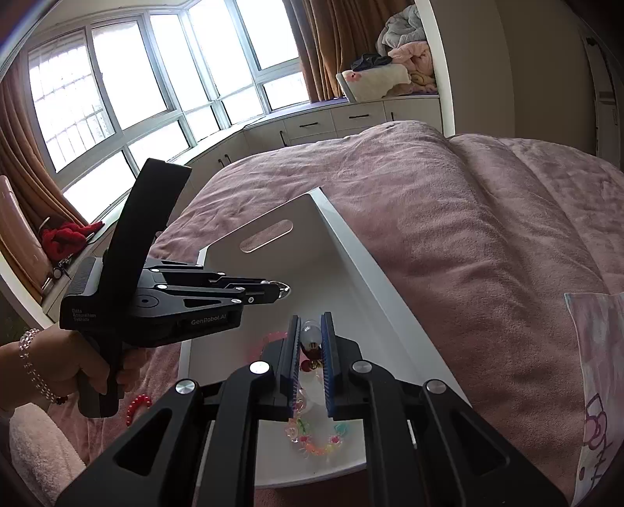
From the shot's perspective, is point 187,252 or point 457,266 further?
point 187,252

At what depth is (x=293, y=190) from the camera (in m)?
0.535

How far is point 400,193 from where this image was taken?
33.5cm

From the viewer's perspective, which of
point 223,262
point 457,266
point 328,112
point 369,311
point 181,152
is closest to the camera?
point 457,266

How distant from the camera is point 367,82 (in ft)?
3.763

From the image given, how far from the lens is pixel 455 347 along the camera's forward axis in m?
0.166

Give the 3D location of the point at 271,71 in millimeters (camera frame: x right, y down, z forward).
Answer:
(-376, -1745, 1705)

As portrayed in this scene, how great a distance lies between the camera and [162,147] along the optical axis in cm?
161.2

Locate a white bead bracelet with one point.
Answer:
(311,332)

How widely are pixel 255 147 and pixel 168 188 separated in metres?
1.836

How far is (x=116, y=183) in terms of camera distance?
126.4 centimetres

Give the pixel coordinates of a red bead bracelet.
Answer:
[137,406]

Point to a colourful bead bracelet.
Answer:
(309, 442)

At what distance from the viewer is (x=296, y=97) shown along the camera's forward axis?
1.898 meters

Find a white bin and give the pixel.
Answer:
(351, 242)

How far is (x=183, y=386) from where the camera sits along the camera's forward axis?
0.206ft

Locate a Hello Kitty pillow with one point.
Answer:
(601, 390)

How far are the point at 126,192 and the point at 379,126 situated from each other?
1.743m

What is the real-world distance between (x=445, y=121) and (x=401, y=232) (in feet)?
4.511

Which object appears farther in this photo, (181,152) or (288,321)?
(181,152)

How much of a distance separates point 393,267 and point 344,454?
203 millimetres

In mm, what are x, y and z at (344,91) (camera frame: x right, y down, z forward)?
(212, -1070, 1245)
